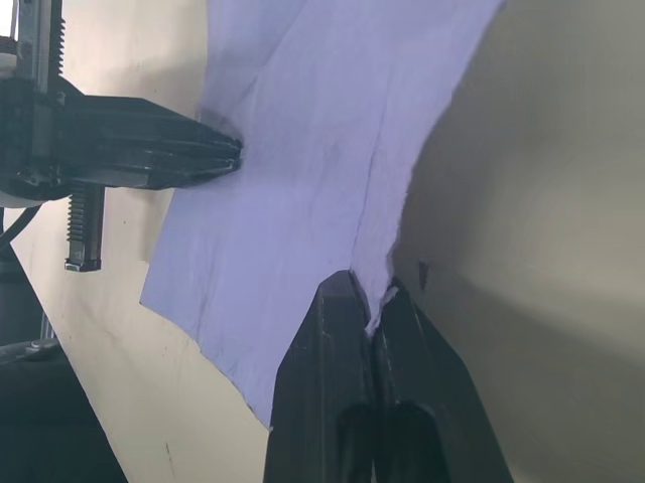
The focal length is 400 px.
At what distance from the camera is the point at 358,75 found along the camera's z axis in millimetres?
108

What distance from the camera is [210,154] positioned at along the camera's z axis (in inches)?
5.69

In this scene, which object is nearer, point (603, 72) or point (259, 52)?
point (603, 72)

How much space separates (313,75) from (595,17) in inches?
2.87

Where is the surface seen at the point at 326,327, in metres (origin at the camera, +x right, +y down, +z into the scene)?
(0.001, 0.015, 0.069)

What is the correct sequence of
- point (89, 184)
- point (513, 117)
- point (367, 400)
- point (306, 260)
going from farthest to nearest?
point (89, 184)
point (306, 260)
point (513, 117)
point (367, 400)

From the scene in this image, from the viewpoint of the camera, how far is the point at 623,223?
0.068 metres

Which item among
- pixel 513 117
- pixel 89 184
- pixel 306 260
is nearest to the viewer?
pixel 513 117

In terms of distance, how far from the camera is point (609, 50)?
0.231 feet

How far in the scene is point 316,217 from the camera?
11.4cm

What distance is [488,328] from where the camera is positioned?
0.082 metres

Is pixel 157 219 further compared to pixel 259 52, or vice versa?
pixel 157 219

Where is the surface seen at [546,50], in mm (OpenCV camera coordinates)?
(44, -37, 77)

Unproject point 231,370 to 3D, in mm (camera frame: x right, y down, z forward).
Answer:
(-32, 46, 136)

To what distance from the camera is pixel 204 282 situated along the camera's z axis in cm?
15.9

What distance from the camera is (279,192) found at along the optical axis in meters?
0.130

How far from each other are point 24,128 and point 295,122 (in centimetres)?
9.8

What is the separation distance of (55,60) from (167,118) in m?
0.043

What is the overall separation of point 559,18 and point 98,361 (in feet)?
0.933

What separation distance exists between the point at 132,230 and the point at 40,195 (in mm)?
71

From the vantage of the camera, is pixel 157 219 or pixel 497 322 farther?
pixel 157 219

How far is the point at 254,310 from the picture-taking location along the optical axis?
0.432ft

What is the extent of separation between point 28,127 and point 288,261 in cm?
10.7
